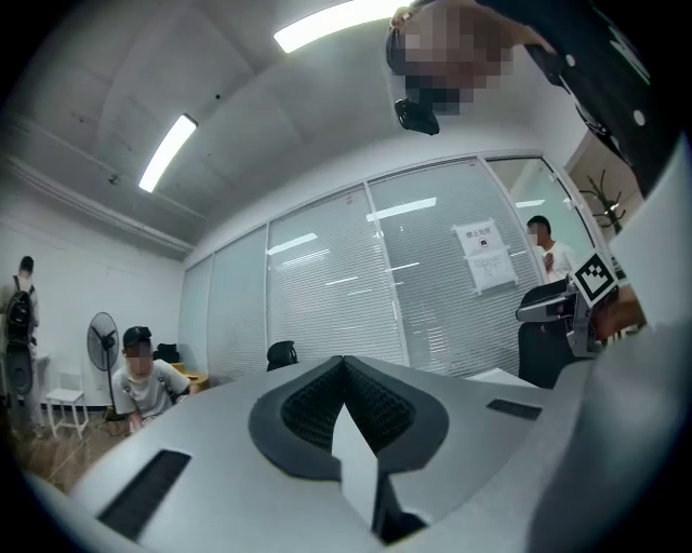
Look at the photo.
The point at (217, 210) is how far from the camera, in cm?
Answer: Maybe 218.3 centimeters.
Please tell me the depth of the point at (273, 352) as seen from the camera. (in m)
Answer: Looks like 1.015 meters.
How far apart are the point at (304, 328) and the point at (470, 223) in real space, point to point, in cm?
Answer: The distance is about 143.3 centimeters.
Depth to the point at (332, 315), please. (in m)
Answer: It's about 1.122 meters away.
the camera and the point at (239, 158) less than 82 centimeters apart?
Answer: No.
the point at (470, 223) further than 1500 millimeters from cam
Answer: No.
